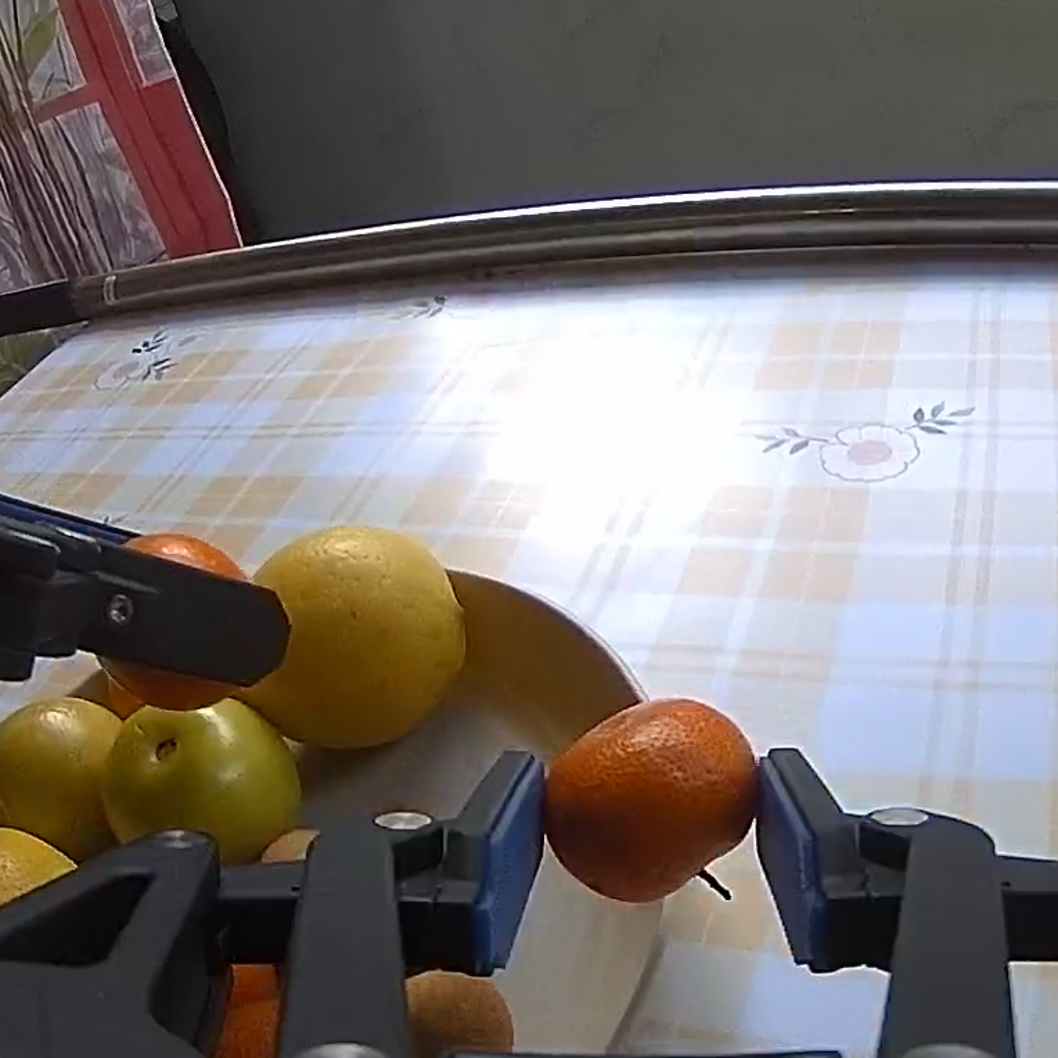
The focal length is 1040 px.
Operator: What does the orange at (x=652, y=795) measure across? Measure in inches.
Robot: Around 1.2 inches.
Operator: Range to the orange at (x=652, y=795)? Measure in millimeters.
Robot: Around 130 millimeters.
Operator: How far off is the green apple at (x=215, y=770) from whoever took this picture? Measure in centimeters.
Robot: Around 20.5 centimeters.
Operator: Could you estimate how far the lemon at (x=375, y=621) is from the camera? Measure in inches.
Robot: Around 8.8 inches.
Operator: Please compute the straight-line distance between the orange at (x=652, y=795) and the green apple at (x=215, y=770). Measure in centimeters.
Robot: Around 12.1 centimeters.
